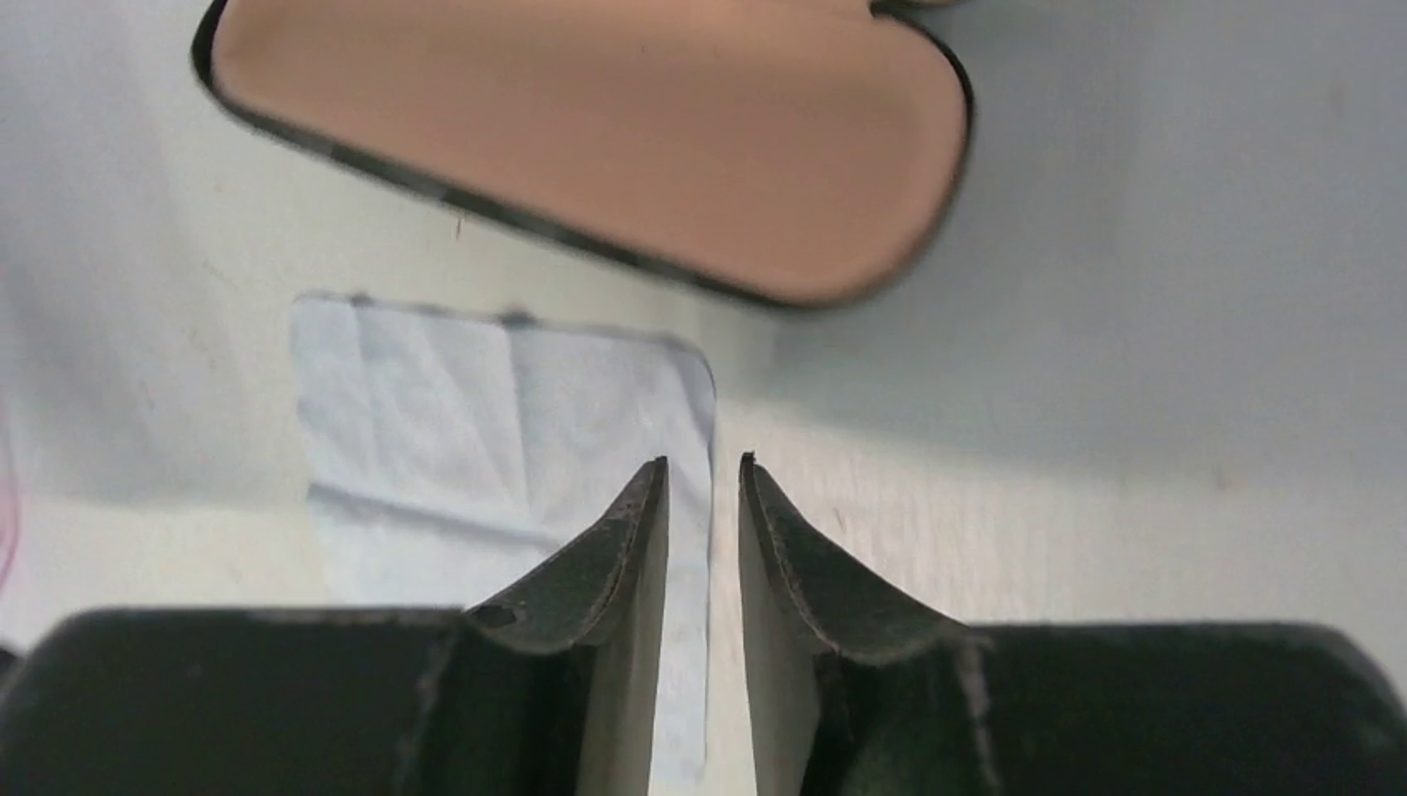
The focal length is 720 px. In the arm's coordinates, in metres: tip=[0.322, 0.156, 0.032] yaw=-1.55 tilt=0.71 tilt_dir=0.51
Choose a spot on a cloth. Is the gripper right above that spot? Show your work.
Cloth: at (485, 423)
Where the gripper would land: (741, 442)
Gap right in the picture ≈ -0.074 m
Gap up in the picture ≈ -0.003 m
Picture right, in the arm's axes = (cos(yaw), sin(yaw)) = (cos(-1.55), sin(-1.55)) = (0.021, -1.000)
Picture up, in the arm's axes = (-sin(yaw), cos(yaw)) = (1.000, 0.021)
Move = gap right · picture right + gap up · picture up = -0.074 · (0.021, -1.000) + (-0.003) · (1.000, 0.021) = (-0.005, 0.074) m
Target = tip + move = (0.322, 0.156) + (-0.005, 0.074) = (0.317, 0.230) m
Distance to move = √((-0.005)² + 0.074²) = 0.074 m
Lined up (within 0.02 m)? 0.074 ≥ 0.02, so no
